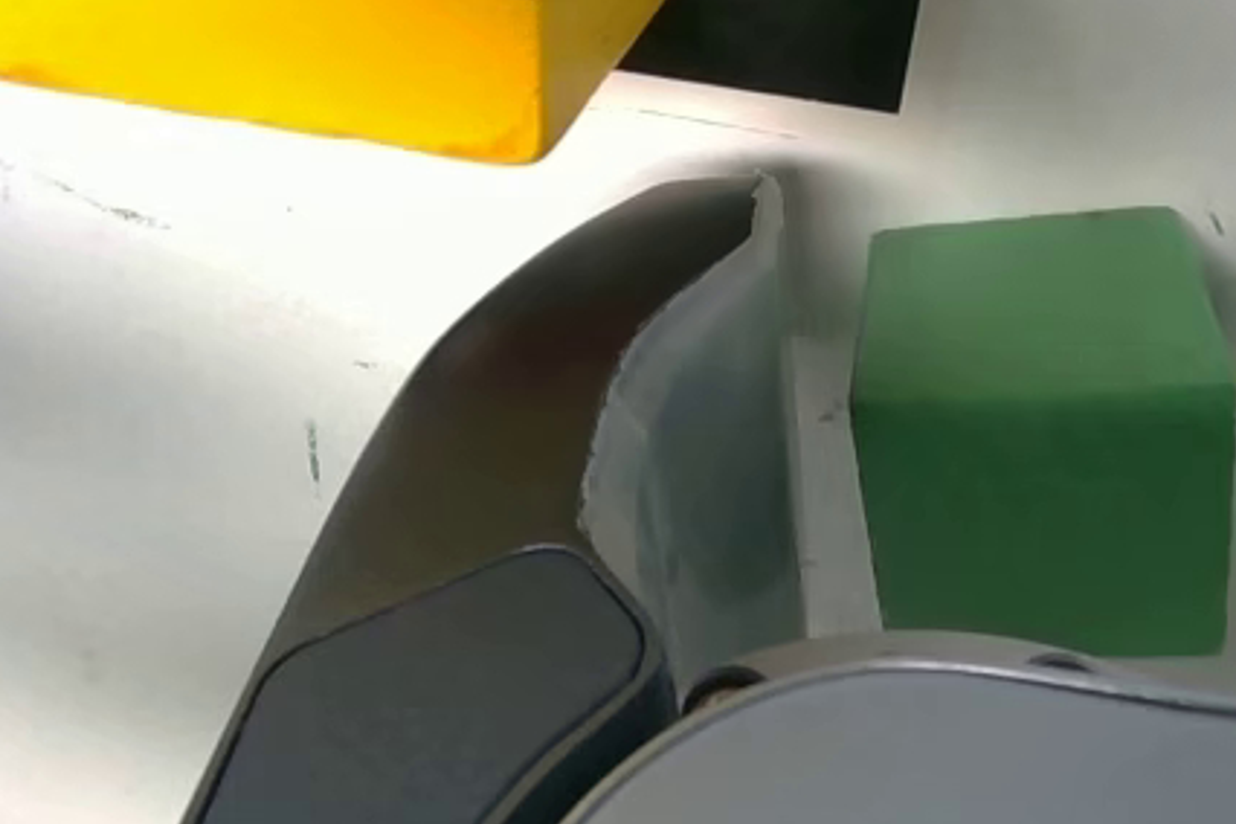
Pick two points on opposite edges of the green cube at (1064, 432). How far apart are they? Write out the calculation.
Physical size: about 3.8 cm
Edges: (854, 432), (1234, 432)
Size in the image = 1234 - 854 = 380 px
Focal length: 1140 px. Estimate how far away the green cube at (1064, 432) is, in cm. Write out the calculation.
Distance = focal length * physical size / size in the image = 1140 * 3.8 / 380 = 11.4 cm
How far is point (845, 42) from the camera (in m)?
0.142
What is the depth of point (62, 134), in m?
0.165
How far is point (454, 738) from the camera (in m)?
0.065
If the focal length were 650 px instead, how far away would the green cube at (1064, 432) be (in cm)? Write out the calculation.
Distance = focal length * physical size / size in the image = 650 * 3.8 / 380 = 6.5 cm
